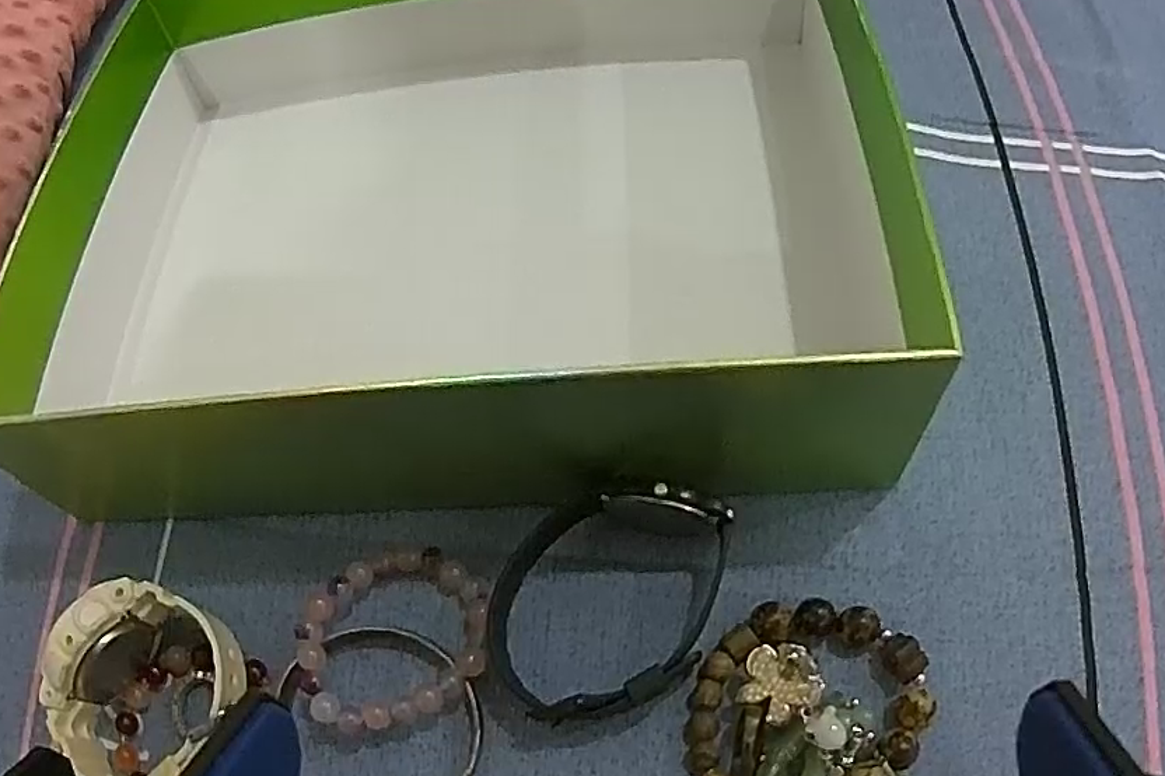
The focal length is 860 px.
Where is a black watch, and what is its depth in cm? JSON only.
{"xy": [649, 506], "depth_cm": 23.1}
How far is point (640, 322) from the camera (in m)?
0.272
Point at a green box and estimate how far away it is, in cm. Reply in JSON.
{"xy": [539, 203], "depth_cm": 29.5}
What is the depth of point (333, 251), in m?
0.291
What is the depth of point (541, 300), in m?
0.277
